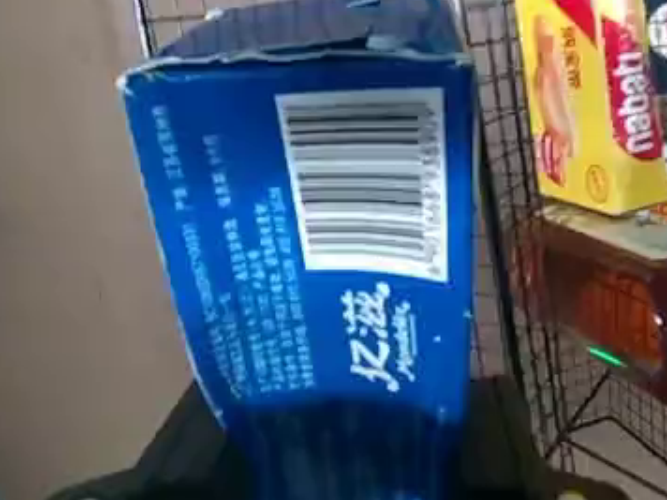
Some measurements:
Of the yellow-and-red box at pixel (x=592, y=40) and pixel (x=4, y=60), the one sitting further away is pixel (x=4, y=60).
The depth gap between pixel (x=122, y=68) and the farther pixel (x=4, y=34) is 14.5 cm.
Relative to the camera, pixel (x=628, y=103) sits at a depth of 36.1 cm.
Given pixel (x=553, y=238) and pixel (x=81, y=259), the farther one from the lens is pixel (x=81, y=259).
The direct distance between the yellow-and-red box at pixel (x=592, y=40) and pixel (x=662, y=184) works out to 8.8 cm.
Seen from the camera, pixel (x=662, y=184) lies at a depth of 38.0 cm.
